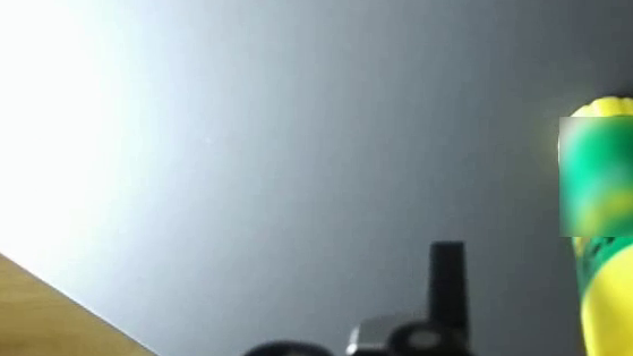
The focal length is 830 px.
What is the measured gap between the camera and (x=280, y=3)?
0.222 metres

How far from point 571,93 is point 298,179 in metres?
0.080

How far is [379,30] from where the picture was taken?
220 mm

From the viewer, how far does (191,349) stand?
27.0 cm

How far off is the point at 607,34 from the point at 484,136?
0.142ft

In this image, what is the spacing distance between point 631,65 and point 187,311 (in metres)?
0.151

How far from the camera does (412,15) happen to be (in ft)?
0.713

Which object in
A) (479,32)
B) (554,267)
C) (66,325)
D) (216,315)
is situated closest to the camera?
(479,32)

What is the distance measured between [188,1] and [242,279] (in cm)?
8.3

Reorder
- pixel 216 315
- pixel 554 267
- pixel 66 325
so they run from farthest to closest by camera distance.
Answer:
1. pixel 66 325
2. pixel 216 315
3. pixel 554 267

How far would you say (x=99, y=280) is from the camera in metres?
0.264

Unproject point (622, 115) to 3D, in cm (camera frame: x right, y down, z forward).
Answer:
(7.9, -1.6, 20.6)

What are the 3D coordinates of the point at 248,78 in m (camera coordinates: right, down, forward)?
(-0.018, -0.027, 0.231)

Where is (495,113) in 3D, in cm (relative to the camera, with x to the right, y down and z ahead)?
(4.9, -1.8, 22.5)

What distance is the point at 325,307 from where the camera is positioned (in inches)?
10.13

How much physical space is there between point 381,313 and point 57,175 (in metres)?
0.101

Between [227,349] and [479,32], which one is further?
[227,349]

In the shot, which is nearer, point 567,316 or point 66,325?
point 567,316

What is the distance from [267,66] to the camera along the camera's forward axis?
22.9 cm

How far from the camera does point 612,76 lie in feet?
0.708

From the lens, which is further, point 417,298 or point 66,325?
point 66,325

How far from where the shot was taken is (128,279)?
0.262 metres

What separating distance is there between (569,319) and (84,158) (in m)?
0.150
